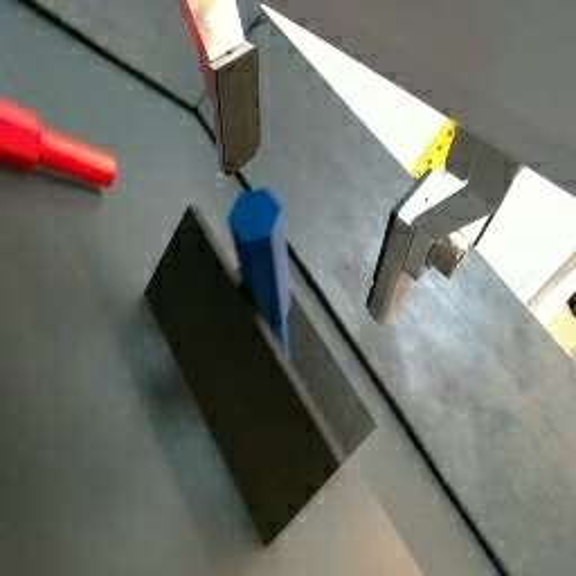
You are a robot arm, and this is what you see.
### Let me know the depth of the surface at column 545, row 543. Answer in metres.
0.315

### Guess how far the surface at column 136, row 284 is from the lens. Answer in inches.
7.8

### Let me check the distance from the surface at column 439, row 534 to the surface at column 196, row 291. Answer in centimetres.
23.9

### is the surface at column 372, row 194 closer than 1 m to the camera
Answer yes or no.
yes

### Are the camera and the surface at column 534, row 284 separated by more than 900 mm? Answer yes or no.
no

